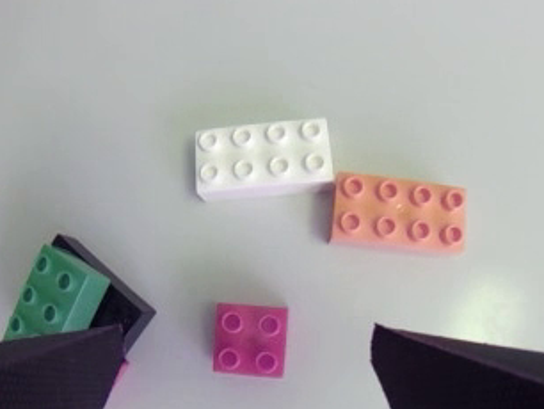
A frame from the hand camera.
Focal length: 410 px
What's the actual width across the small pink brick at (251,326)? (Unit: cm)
3.0 centimeters wide.
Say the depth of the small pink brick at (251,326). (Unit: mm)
It's about 172 millimeters away.
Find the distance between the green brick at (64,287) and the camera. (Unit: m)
Approximately 0.159 meters.
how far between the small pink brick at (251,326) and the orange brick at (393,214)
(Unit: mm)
80 millimeters or so.
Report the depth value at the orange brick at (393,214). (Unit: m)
It's 0.173 meters away.
